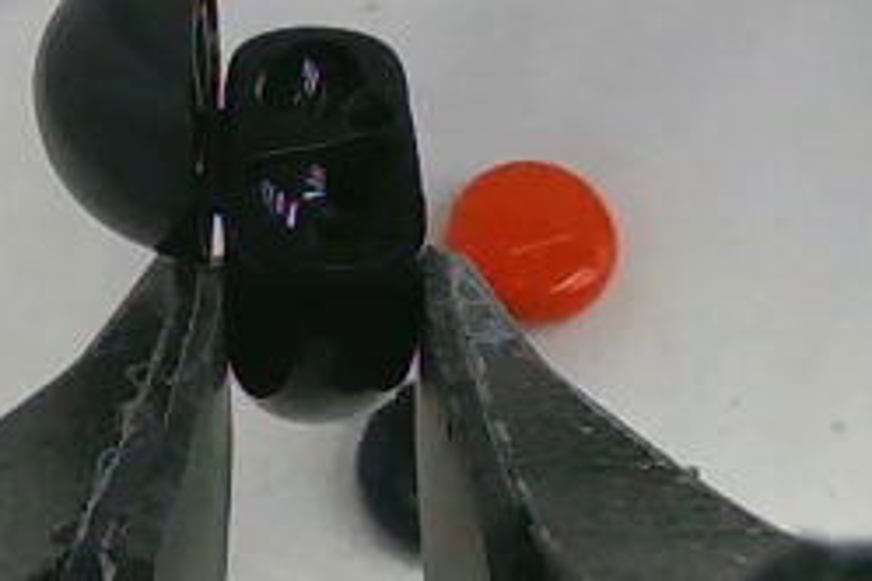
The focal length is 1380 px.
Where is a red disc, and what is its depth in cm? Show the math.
Position in the image: (530, 225)
Opposite edges: (482, 177), (595, 297)
Size in pixels = √((595 − 482)² + (297 − 177)²) = 165 px
Physical size ≈ 4.6 cm
Distance from the camera = focal length × physical size / size in pixels = 1380 × 4.6 / 165 = 38.5 cm
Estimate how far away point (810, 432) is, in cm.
38.1
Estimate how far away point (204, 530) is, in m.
0.10
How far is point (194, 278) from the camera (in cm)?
13.1
